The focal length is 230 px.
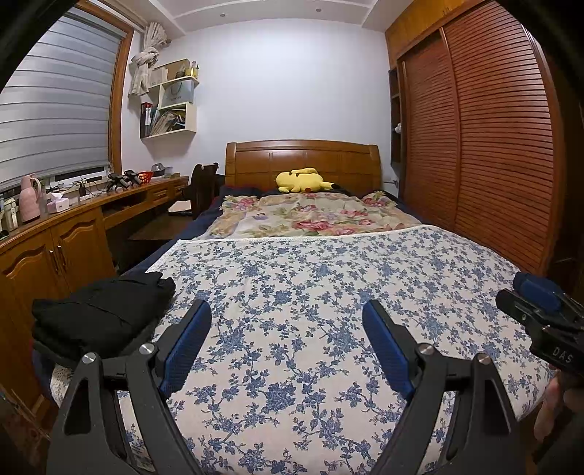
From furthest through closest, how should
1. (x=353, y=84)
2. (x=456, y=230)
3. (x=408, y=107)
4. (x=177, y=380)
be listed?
(x=353, y=84), (x=408, y=107), (x=456, y=230), (x=177, y=380)

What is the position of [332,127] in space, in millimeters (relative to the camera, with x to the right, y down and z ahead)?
(432, -1092, 1842)

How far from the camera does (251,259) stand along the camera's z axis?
2.489 ft

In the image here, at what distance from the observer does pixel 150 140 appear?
176.8 cm

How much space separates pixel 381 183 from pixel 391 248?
4.392ft

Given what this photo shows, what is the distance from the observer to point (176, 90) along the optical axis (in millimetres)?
1549

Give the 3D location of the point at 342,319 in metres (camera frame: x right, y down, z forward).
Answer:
(0.127, 0.162, 0.471)

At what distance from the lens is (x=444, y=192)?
1098 millimetres

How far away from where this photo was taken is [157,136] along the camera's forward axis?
1.68 metres

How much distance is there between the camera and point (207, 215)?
1.34 m

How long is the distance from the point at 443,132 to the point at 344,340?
4.497 ft

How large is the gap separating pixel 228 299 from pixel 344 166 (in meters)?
1.71

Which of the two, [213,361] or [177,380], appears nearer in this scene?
[177,380]

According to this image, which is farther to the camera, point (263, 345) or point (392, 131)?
point (392, 131)

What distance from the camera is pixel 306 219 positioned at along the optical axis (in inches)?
50.48

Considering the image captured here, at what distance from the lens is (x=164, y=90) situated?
1.52 metres

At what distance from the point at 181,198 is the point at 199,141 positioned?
584 millimetres

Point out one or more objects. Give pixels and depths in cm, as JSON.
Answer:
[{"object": "bed", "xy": [310, 292], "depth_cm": 57.6}]
